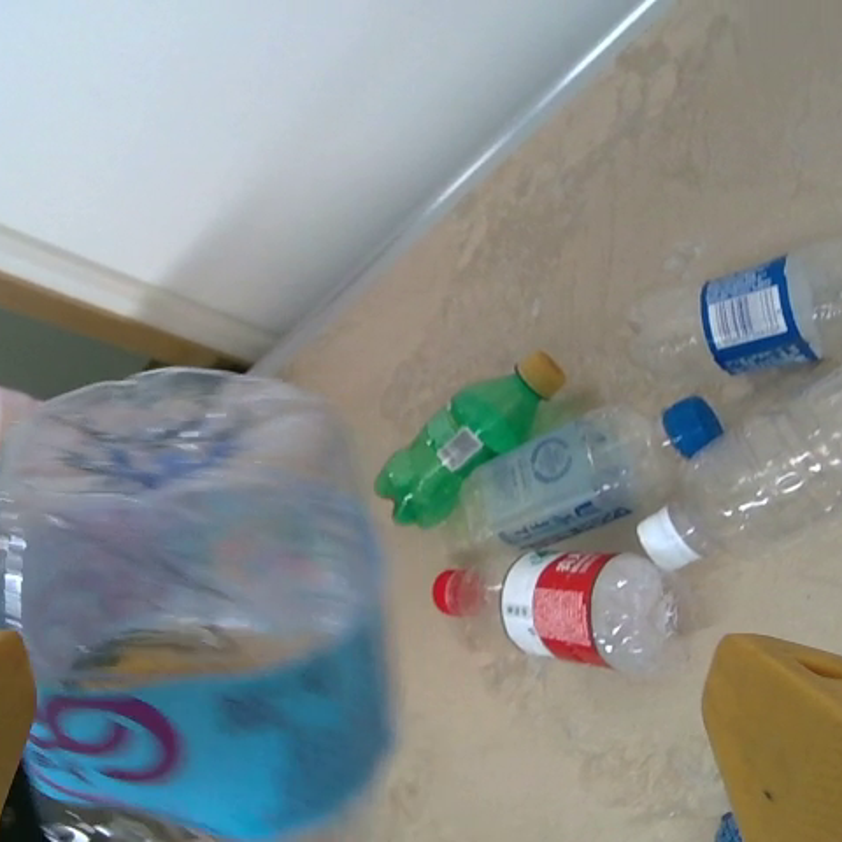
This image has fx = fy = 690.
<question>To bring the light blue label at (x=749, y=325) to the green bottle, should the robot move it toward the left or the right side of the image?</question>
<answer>Left.</answer>
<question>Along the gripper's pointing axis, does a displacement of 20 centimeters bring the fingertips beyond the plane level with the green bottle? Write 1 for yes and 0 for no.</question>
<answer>0</answer>
